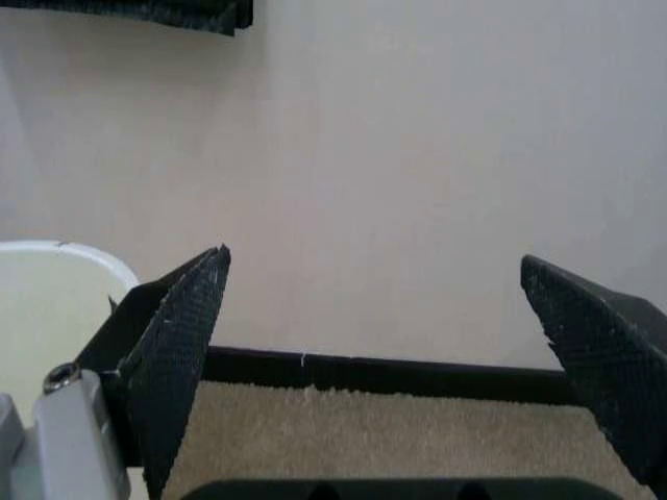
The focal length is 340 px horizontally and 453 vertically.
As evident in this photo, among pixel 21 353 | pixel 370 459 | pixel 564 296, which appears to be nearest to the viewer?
pixel 564 296

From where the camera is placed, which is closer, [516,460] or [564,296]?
[564,296]

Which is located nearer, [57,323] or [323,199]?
[57,323]

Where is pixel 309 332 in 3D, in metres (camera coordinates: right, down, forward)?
(-0.036, 0.093, 0.529)

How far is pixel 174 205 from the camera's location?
1.501 ft

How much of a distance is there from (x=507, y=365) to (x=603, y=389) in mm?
516

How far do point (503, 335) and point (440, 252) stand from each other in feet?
0.521

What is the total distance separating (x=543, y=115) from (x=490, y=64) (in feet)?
0.277

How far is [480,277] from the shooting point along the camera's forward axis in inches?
19.16

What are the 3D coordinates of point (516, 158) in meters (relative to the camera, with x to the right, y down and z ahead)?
(0.232, -0.089, 0.424)

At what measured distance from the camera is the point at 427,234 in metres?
0.464

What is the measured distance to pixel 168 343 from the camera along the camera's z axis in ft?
0.262

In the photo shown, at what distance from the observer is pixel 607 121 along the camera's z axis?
0.405 m

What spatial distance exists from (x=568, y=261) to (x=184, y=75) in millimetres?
540

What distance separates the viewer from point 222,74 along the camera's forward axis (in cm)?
39.7

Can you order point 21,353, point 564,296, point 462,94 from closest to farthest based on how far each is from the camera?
point 564,296 → point 21,353 → point 462,94

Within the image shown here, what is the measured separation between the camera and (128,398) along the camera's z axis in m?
0.065

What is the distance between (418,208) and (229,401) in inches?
14.53

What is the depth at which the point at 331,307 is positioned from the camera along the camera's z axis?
0.511 meters

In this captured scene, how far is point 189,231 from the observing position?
1.545 ft

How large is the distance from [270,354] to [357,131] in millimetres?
296

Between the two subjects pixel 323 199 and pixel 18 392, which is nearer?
pixel 18 392

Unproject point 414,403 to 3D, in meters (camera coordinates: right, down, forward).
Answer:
(0.134, 0.184, 0.551)
